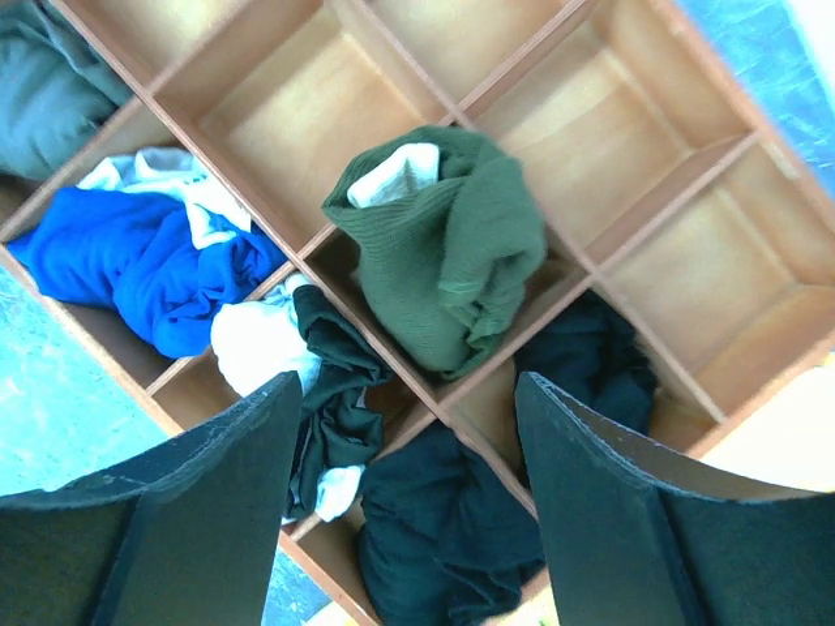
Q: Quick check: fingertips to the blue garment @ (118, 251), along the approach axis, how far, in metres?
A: 0.066 m
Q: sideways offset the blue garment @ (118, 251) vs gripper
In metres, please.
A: left 0.113 m
